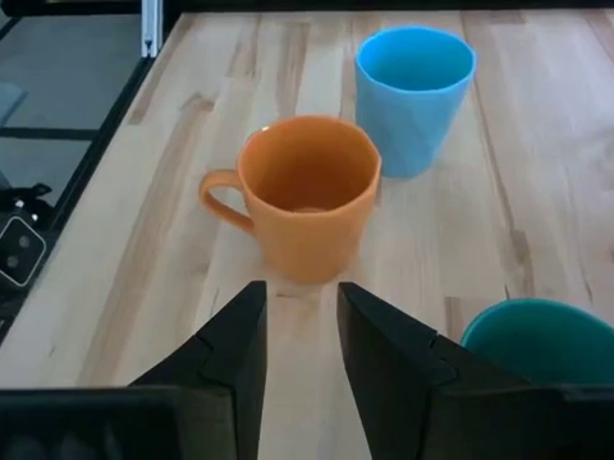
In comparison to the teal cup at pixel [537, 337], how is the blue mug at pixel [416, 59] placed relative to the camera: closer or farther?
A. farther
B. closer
A
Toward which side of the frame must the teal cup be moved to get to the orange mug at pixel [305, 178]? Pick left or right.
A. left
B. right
A
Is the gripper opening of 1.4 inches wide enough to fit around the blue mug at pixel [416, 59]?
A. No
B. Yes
A
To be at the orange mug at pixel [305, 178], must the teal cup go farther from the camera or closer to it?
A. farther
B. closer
A
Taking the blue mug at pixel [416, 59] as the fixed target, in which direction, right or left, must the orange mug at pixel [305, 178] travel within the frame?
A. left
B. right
B
